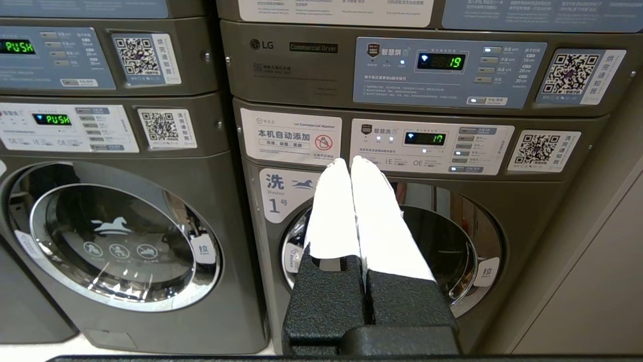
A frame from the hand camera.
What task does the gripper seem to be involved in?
Using a washing machine
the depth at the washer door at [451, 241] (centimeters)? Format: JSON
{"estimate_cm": 74.7}
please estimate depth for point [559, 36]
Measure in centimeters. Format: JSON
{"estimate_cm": 46.6}
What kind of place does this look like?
A self-service laundry room
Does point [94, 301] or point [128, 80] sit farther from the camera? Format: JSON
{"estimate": "point [94, 301]"}
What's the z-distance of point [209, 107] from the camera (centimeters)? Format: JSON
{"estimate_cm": 63.1}
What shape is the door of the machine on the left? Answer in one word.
Round
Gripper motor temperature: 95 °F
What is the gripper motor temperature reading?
The gripper motor temperature is 95 °F.
